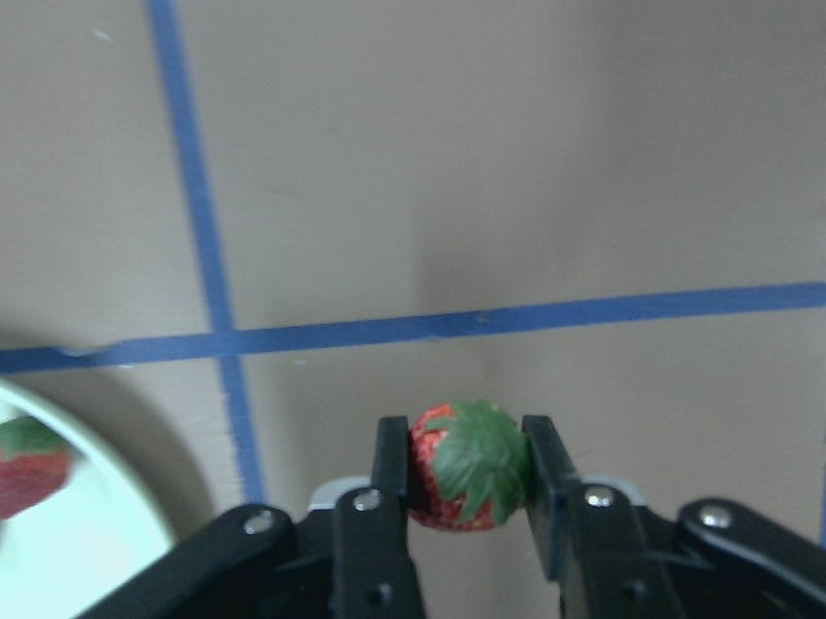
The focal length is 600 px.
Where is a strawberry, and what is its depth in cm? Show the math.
Position in the image: (469, 448)
Edge pixels: (469, 402), (469, 530)
Size in pixels = 530 - 402 = 128 px
True size: about 3.0 cm
Distance from the camera = focal length * true size / size in pixels = 600 * 3.0 / 128 = 14.1 cm
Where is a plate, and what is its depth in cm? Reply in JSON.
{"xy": [87, 538], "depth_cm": 24.4}
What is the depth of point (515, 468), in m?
0.139
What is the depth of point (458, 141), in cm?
21.3
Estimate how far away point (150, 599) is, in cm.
8.7
